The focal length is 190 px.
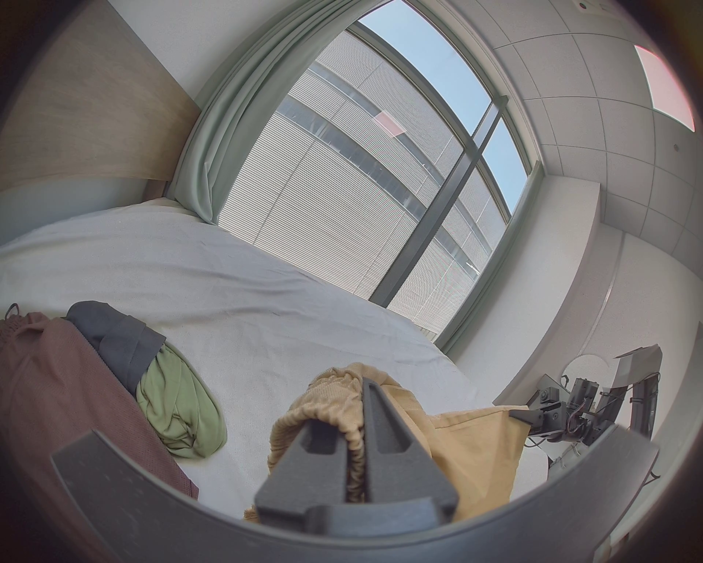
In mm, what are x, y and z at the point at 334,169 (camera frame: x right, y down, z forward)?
(-104, -696, 1071)

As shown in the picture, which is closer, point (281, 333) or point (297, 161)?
point (281, 333)

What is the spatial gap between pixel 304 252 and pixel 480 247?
1.765 metres

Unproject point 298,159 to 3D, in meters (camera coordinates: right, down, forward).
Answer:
(-0.303, -0.710, 0.963)

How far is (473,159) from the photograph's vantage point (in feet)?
4.134

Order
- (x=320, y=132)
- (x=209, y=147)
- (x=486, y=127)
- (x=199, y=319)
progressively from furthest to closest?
(x=486, y=127)
(x=320, y=132)
(x=209, y=147)
(x=199, y=319)

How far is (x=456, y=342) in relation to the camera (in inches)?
74.00

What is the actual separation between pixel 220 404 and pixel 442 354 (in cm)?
134.1

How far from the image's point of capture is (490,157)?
54.68 inches

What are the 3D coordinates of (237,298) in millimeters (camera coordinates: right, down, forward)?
(-300, 43, 454)

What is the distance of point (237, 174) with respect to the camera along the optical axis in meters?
0.785

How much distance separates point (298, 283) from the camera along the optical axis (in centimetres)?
87.2

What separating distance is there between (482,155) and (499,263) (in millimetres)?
1112

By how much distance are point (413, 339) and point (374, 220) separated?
0.855 m

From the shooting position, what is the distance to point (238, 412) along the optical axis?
8.57 inches

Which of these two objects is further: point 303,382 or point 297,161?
point 297,161

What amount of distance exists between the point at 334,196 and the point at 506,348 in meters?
2.026

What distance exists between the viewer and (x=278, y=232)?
3.557ft

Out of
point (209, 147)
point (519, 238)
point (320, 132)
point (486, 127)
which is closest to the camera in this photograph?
point (209, 147)

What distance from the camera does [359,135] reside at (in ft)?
3.385

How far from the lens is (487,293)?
1.777 meters

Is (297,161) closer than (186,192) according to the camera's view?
No

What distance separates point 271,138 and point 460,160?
1.526 metres
